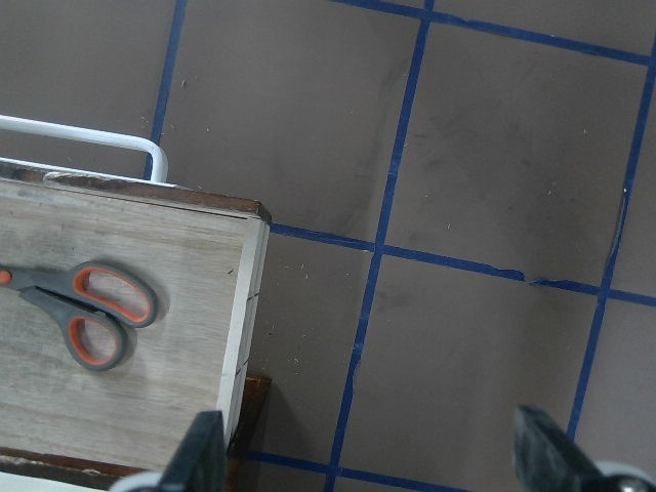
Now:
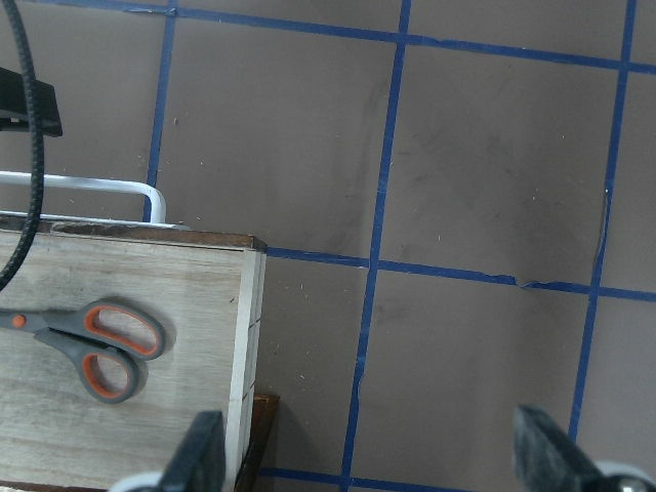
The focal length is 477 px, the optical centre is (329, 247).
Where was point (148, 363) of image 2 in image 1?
[137, 331]
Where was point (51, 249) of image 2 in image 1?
[43, 203]
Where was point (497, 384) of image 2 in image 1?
[497, 382]
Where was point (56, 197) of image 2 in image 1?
[54, 150]
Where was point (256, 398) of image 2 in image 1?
[248, 378]
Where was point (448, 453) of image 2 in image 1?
[441, 449]
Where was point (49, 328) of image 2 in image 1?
[36, 287]
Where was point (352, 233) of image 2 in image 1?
[359, 214]
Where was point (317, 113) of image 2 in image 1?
[332, 86]
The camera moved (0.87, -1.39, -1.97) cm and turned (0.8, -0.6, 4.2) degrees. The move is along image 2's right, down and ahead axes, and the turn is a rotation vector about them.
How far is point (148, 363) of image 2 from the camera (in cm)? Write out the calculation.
Match in image 1: (137, 331)
Lens distortion: small
Without the rotation = (137, 331) rotated by (-0.8, 0.6, -4.2) degrees = (149, 351)
Parallax in y = 351 - 363 = -12 px
Pixels from centre = 351 - 247 = 104 px
Depth = (focal length * move down - pixels from centre * move ahead) / parallax = (477 * (-1.39) - 104 * (-1.97)) / (-12) = (-663.03 - (-204.88)) / (-12) = -458.15 / (-12) = 38.2 cm
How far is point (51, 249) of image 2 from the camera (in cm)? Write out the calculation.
Match in image 1: (43, 203)
Lens distortion: small
Without the rotation = (43, 203) rotated by (-0.8, 0.6, -4.2) degrees = (48, 231)
Parallax in y = 231 - 249 = -18 px
Pixels from centre = 231 - 247 = -16 px
Depth = (focal length * move down - pixels from centre * move ahead) / parallax = (477 * (-1.39) - (-16) * (-1.97)) / (-18) = (-663.03 - 31.52) / (-18) = -694.55 / (-18) = 38.6 cm
